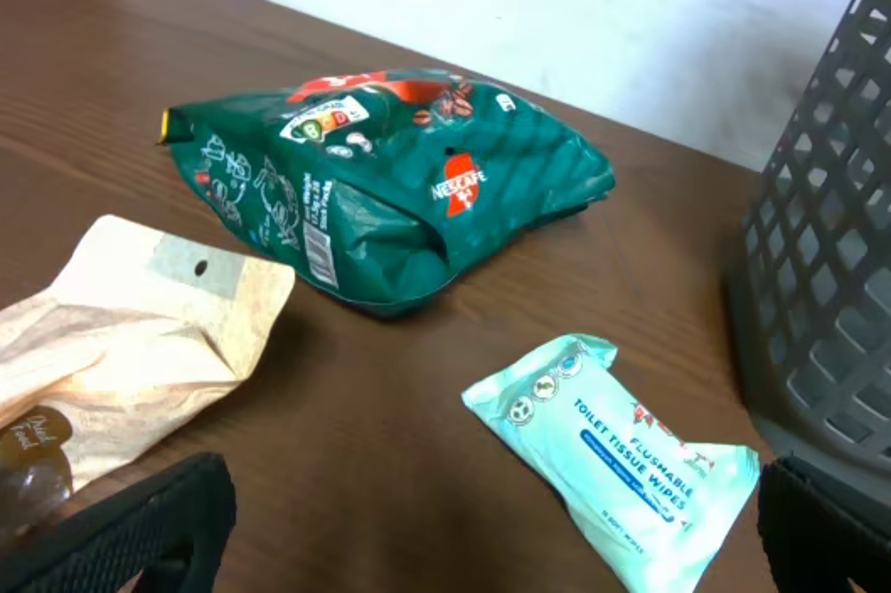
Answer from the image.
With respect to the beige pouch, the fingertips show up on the right side of the frame.
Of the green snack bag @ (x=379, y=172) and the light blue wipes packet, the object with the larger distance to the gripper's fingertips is the green snack bag.
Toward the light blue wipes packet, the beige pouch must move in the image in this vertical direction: down.
